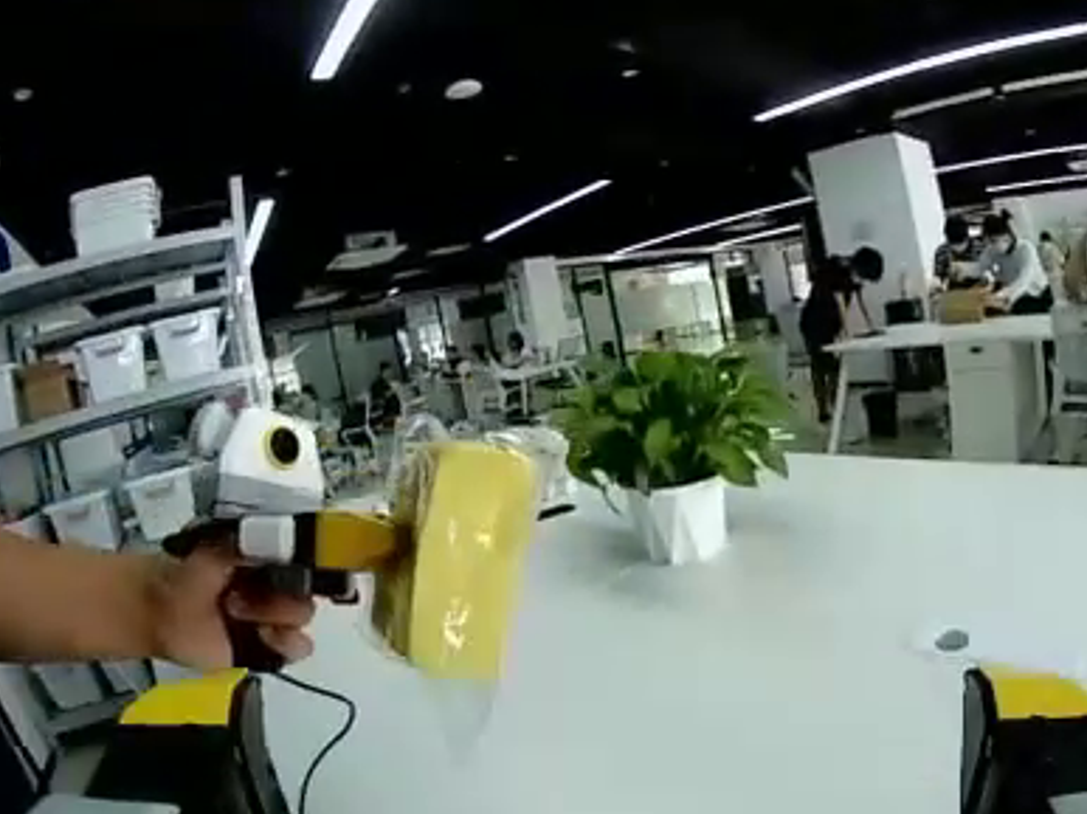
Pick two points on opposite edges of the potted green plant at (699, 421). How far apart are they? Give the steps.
Actual size ≈ 26.1 cm
Edges: (623, 493), (753, 372)
Size in the image = sqrt((753 - 623)^2 + (493 - 372)^2) = 178 px
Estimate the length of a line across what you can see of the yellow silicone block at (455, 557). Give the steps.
Actual size ≈ 4.1 cm
Edges: (410, 548), (520, 572)
Size in the image = sqrt((520 - 410)^2 + (572 - 548)^2) = 113 px
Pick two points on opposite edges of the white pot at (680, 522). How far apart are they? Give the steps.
Actual size ≈ 13.7 cm
Edges: (637, 532), (726, 515)
Size in the image = sqrt((726 - 637)^2 + (532 - 515)^2) = 91 px
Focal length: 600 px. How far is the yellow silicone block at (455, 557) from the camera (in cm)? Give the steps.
Depth = focal length * actual size / size in the image = 600 * 4.1 / 113 = 21.8 cm
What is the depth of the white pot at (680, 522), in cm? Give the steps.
Depth = focal length * actual size / size in the image = 600 * 13.7 / 91 = 90.3 cm
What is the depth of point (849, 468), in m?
1.185
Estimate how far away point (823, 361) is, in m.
3.859
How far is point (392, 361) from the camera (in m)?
5.633
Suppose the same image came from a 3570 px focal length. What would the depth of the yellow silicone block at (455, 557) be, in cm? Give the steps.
Depth = focal length * actual size / size in the image = 3570 * 4.1 / 113 = 129.5 cm
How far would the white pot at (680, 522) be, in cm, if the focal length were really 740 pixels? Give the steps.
Depth = focal length * actual size / size in the image = 740 * 13.7 / 91 = 111.4 cm
